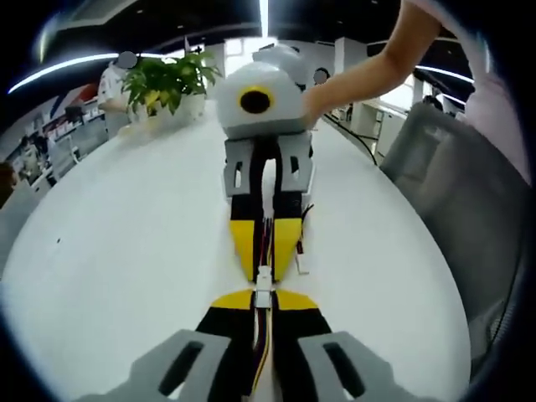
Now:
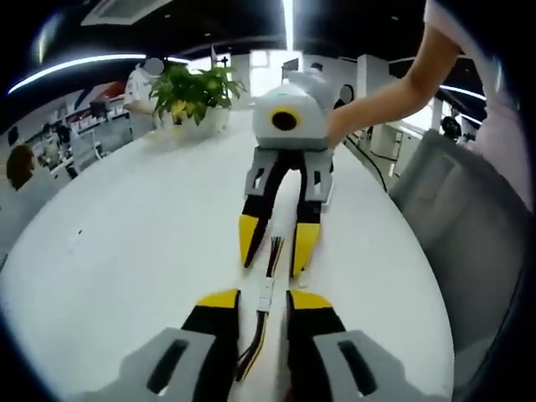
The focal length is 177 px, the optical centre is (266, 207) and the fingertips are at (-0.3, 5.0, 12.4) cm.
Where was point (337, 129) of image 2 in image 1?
[314, 107]
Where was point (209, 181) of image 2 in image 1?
[186, 168]
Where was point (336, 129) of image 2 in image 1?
[313, 107]
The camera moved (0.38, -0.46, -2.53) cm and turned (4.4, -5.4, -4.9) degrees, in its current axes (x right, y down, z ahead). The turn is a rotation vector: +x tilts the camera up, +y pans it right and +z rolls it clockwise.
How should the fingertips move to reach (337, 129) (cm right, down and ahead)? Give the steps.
In image 1: (314, 107)
Lens distortion: too large to triangulate
Estimated depth: about 22.1 cm
Right of the camera: about 10.3 cm
Down from the camera: about -11.3 cm
From the fingertips = (right, down, depth) - fingertips = (10.3, -11.3, 22.1) - (-0.3, 5.0, 12.4) = (10.6, -16.3, 9.7) cm
Between the fingers? no
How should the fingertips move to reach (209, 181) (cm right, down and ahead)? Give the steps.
In image 1: (186, 168)
Lens distortion: small
Without the rotation = (186, 168) rotated by (-4.4, 5.4, 4.9) degrees = (209, 178)
Parallax in y = 178 - 181 = -3 px, too small to triangulate
Estimated depth: about 33.5 cm
Right of the camera: about -11.2 cm
Down from the camera: about -5.3 cm
From the fingertips = (right, down, depth) - fingertips = (-11.2, -5.3, 33.5) - (-0.3, 5.0, 12.4) = (-10.9, -10.3, 21.1) cm
Between the fingers? no
